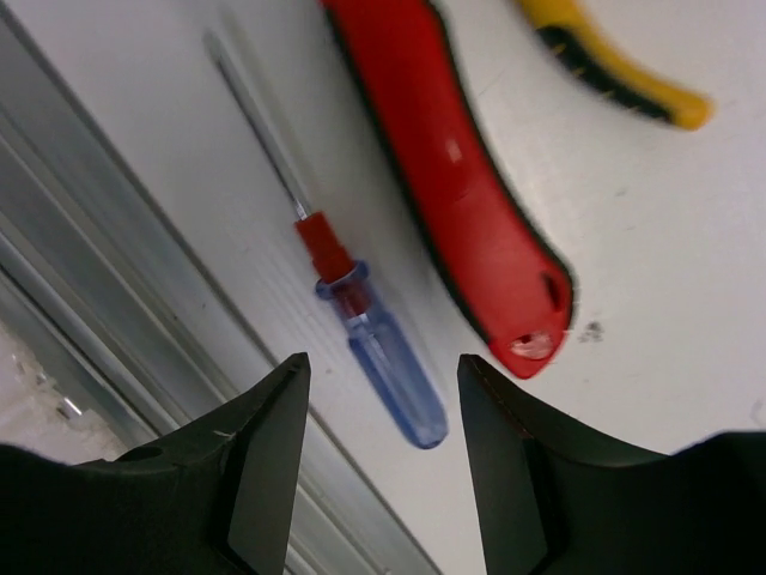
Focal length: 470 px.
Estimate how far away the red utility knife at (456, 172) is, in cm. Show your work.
Real span ≈ 2.8 cm
Opposite edges: (407, 198), (490, 156)
Span in pixels = √((490 - 407)² + (198 - 156)²) = 93 px
Depth = focal length · real span / span in pixels = 470 · 2.8 / 93 = 14.2 cm
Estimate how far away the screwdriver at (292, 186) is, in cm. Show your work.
Real span ≈ 16.7 cm
Opposite edges: (209, 31), (432, 447)
Span in pixels = √((432 - 209)² + (447 - 31)²) = 472 px
Depth = focal length · real span / span in pixels = 470 · 16.7 / 472 = 16.6 cm
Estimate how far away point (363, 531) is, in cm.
22.9
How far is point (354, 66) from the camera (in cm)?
14.1
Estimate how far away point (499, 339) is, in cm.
16.1
